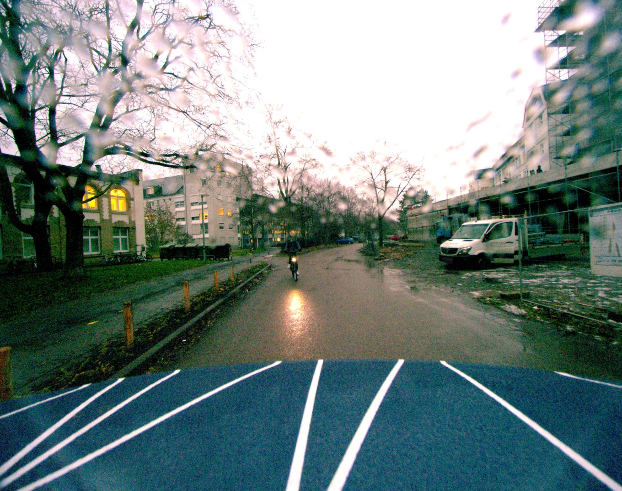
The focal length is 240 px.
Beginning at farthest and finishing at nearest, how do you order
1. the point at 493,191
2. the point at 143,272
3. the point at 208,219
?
the point at 208,219 → the point at 493,191 → the point at 143,272

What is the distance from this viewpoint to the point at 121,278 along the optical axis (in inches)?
461

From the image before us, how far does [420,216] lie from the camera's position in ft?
123

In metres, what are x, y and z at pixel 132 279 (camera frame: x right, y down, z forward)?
(-7.89, 1.49, 11.04)

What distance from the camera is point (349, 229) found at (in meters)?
60.8

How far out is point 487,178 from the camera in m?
66.6

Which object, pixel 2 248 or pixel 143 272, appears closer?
pixel 143 272

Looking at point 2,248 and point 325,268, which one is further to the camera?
point 2,248

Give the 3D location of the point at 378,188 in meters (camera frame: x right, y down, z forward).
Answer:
(7.33, -6.12, 25.14)

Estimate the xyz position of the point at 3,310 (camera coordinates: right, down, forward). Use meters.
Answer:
(-7.69, 1.62, 6.40)

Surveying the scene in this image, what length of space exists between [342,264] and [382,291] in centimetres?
721

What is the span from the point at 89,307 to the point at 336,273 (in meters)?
8.54

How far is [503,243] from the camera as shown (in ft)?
31.6

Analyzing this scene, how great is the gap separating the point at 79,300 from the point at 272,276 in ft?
20.8

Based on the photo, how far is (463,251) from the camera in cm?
1035

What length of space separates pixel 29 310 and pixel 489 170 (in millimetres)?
87917

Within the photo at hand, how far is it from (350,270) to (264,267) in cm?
476

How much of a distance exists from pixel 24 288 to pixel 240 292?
859 centimetres

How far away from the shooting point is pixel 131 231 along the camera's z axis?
2272cm

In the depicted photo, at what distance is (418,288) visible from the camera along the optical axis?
25.2 ft

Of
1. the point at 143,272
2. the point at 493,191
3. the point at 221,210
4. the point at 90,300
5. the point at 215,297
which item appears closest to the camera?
the point at 215,297

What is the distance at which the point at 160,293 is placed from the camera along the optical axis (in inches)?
298
